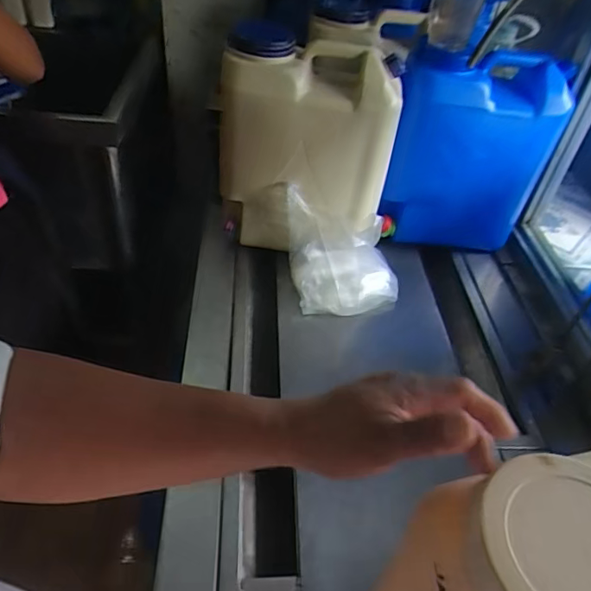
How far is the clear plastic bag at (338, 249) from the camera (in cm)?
96.9
